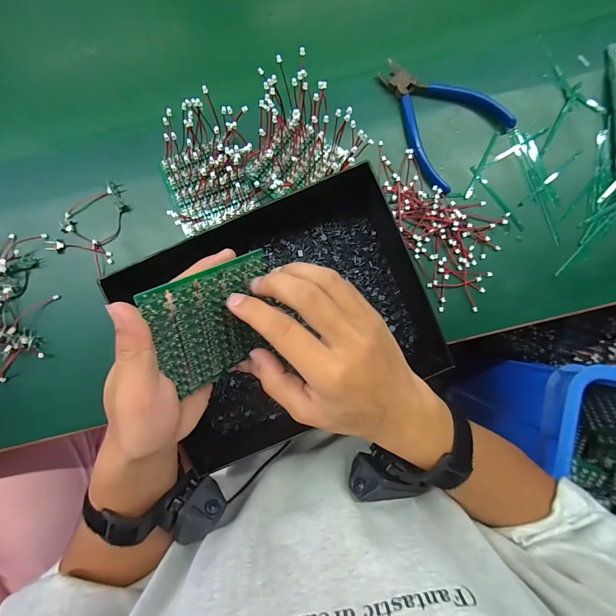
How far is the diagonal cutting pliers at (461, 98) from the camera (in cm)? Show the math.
Edges: (378, 77), (515, 125)
True span across the view ≈ 15.2 cm
Apparent span = √((515 − 378)² + (125 − 77)²) = 145 px
Focal length ≈ 330 px
Distance = focal length × true span ÷ apparent span = 330 × 15.2 ÷ 145 = 34.6 cm
